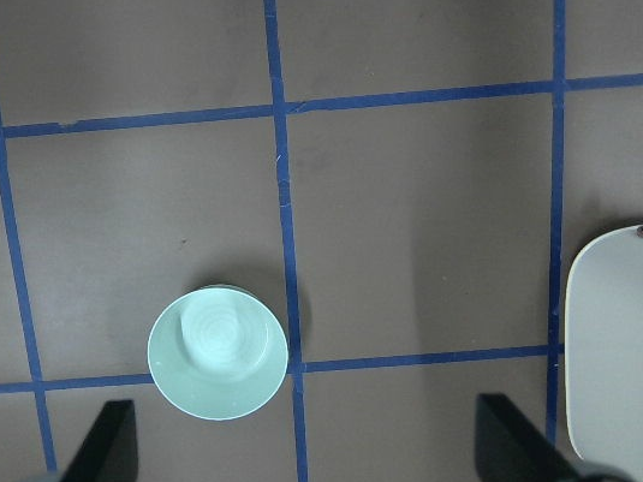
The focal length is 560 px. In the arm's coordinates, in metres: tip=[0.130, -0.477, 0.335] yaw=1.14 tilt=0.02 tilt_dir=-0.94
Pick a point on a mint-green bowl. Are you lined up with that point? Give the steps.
Mint-green bowl: at (218, 352)
Going straight down, the gripper lands at: (280, 230)
Offset right in the picture: about -0.060 m
Offset up in the picture: about -0.113 m
Picture right, in the arm's axes = (cos(yaw), sin(yaw)) = (cos(1.14), sin(1.14)) = (0.418, 0.909)
Picture up, in the arm's axes = (-sin(yaw), cos(yaw)) = (-0.909, 0.418)
Move = offset right * picture right + offset up * picture up = -0.060 * (0.418, 0.909) + (-0.113) * (-0.909, 0.418) = (0.078, -0.102) m
New position = tip + move = (0.130, -0.477) + (0.078, -0.102) = (0.208, -0.579) m
Length of the move = sqrt(0.078^2 + (-0.102)^2) = 0.128 m
Lined up (within 0.02 m)? 0.128 >= 0.02, so no
